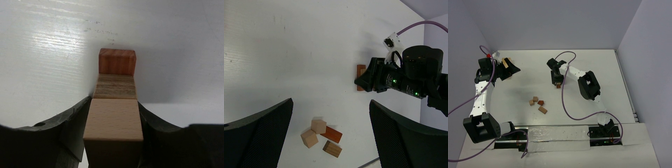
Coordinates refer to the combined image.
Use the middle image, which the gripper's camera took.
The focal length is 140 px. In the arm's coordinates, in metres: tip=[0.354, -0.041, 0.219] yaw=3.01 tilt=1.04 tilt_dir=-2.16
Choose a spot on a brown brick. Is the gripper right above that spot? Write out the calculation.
Brown brick: pixel (332, 148)
Spot straight below the gripper: (278, 92)
Error right in the picture ≈ 0.152 m
Error up in the picture ≈ -0.172 m
Picture right, in the arm's axes = (cos(yaw), sin(yaw)) = (cos(3.01), sin(3.01)) = (-0.991, 0.131)
Picture up, in the arm's axes = (-sin(yaw), cos(yaw)) = (-0.131, -0.991)
Move = error right × picture right + error up × picture up = 0.152 × (-0.991, 0.131) + (-0.172) × (-0.131, -0.991) = (-0.128, 0.190) m
Goal = tip + move = (0.354, -0.041) + (-0.128, 0.190) = (0.226, 0.149) m
Distance to move = √((-0.128)² + 0.190²) = 0.229 m
Lined up (within 0.02 m)? 0.229 ≥ 0.02, so no
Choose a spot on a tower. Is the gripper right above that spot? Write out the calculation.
Tower: pixel (360, 70)
Spot straight below the gripper: (278, 92)
Error right in the picture ≈ 0.259 m
Error up in the picture ≈ 0.068 m
Picture right, in the arm's axes = (cos(yaw), sin(yaw)) = (cos(3.01), sin(3.01)) = (-0.991, 0.131)
Picture up, in the arm's axes = (-sin(yaw), cos(yaw)) = (-0.131, -0.991)
Move = error right × picture right + error up × picture up = 0.259 × (-0.991, 0.131) + 0.068 × (-0.131, -0.991) = (-0.266, -0.033) m
Goal = tip + move = (0.354, -0.041) + (-0.266, -0.033) = (0.088, -0.074) m
Distance to move = √((-0.266)² + (-0.033)²) = 0.268 m
Lined up (within 0.02 m)? 0.268 ≥ 0.02, so no
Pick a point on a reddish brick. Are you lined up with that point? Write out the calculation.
Reddish brick: pixel (331, 134)
Spot straight below the gripper: (278, 92)
Error right in the picture ≈ 0.141 m
Error up in the picture ≈ -0.124 m
Picture right, in the arm's axes = (cos(yaw), sin(yaw)) = (cos(3.01), sin(3.01)) = (-0.991, 0.131)
Picture up, in the arm's axes = (-sin(yaw), cos(yaw)) = (-0.131, -0.991)
Move = error right × picture right + error up × picture up = 0.141 × (-0.991, 0.131) + (-0.124) × (-0.131, -0.991) = (-0.123, 0.141) m
Goal = tip + move = (0.354, -0.041) + (-0.123, 0.141) = (0.231, 0.100) m
Distance to move = √((-0.123)² + 0.141²) = 0.187 m
Lined up (within 0.02 m)? 0.187 ≥ 0.02, so no
